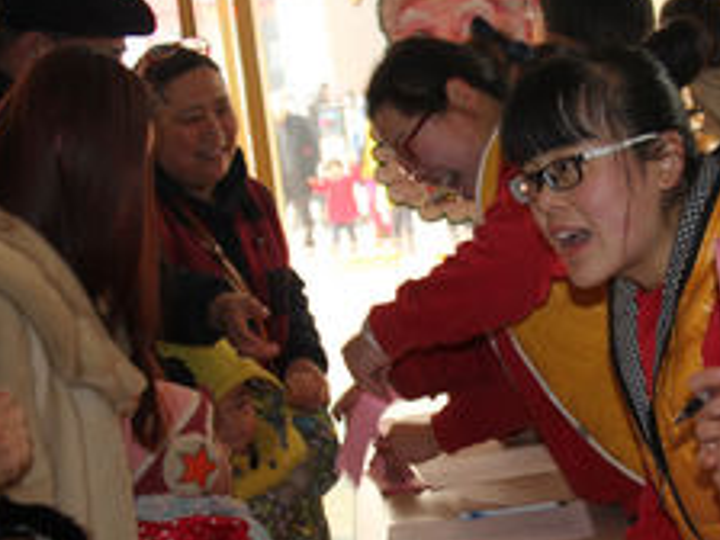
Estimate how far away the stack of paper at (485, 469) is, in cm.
293.8
